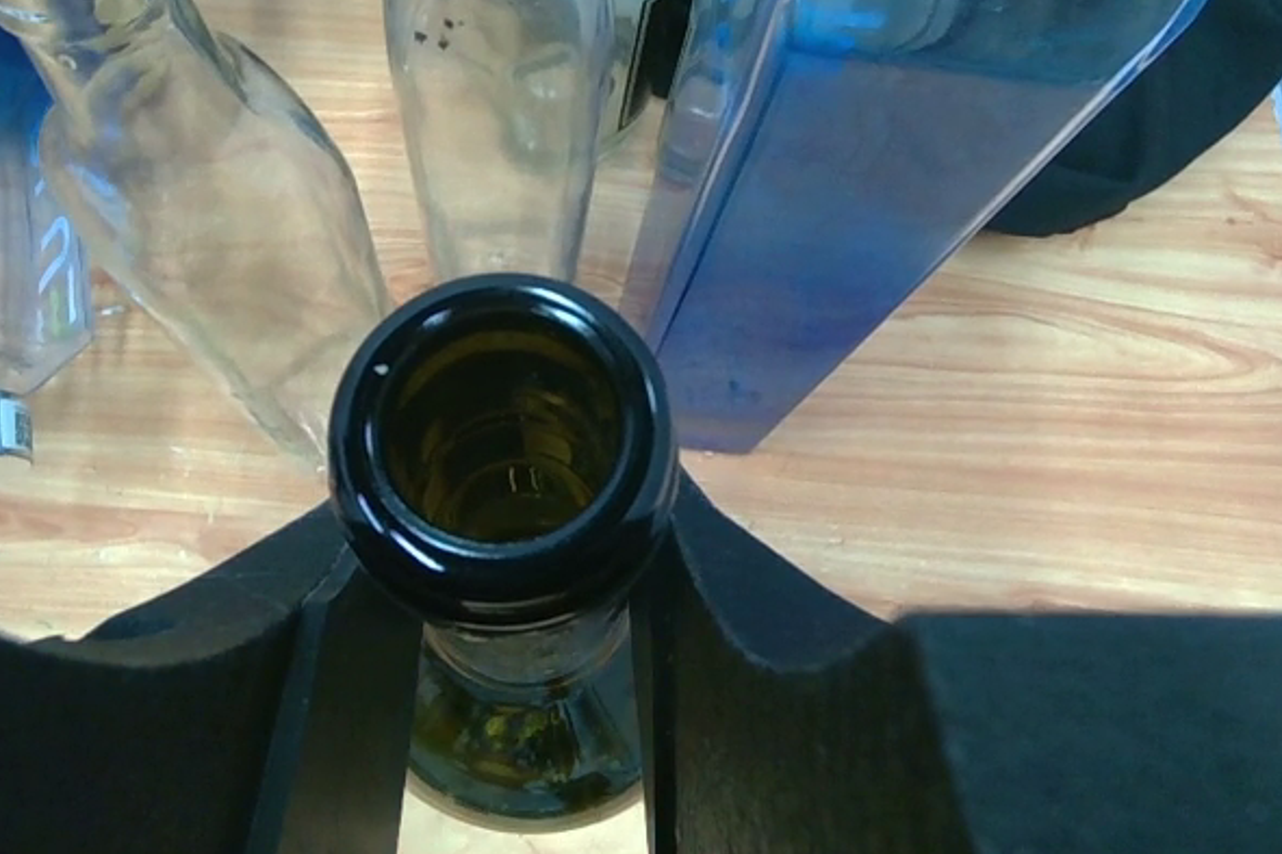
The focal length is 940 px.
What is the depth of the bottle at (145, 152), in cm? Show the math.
True span ≈ 4.7 cm
Endpoints: (66, 208), (267, 68)
Apparent span = √((267 − 66)² + (208 − 68)²) = 245 px
Depth = focal length × true span ÷ apparent span = 940 × 4.7 ÷ 245 = 18.0 cm
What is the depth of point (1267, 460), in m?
0.384
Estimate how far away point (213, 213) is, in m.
0.183
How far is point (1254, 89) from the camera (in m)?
0.388
